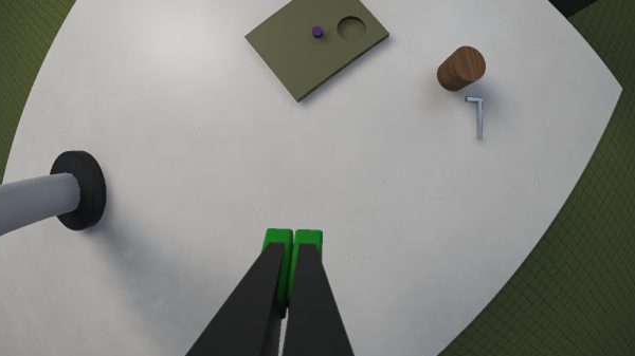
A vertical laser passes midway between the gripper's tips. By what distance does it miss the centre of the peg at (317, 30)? 13.3cm
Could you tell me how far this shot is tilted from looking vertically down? 7°
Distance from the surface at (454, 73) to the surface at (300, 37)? 12.7cm
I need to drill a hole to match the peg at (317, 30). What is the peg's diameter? 0.9cm
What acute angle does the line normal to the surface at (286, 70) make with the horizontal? 90°
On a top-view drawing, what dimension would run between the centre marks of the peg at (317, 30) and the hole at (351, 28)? 2.8cm
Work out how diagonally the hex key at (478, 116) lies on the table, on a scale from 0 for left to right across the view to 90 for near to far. 90°
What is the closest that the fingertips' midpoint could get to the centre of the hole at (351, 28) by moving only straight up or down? 13.9cm
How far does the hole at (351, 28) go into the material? 0.6cm
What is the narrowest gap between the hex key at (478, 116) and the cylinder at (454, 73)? 0.7cm
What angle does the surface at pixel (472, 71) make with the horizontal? 0°
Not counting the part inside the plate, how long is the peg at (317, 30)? 0.7cm
